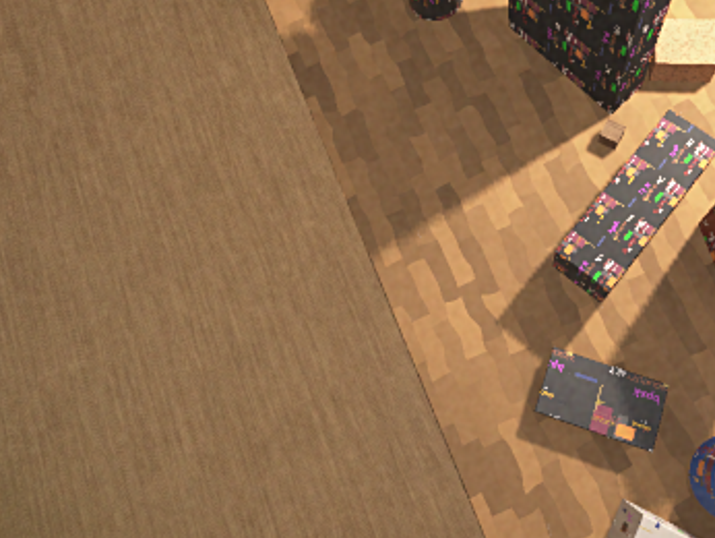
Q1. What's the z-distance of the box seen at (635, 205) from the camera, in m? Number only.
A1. 0.639

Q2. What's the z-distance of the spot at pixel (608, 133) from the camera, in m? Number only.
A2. 0.713

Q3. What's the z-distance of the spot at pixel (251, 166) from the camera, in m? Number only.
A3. 1.638

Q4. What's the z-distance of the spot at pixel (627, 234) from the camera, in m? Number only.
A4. 0.635

